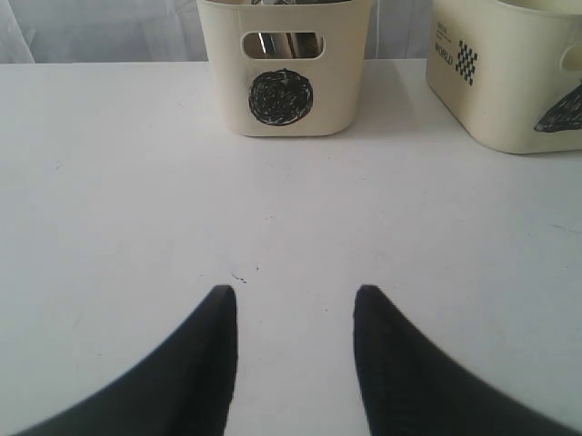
Please estimate the fingertips' distance from the circle bin near x=284, y=68.
[A] 35.7 centimetres
[B] 52.8 centimetres
Answer: [A]
Please estimate the fingertips' distance from the triangle bin near x=509, y=82.
[A] 38.4 centimetres
[B] 80.6 centimetres
[C] 18.3 centimetres
Answer: [A]
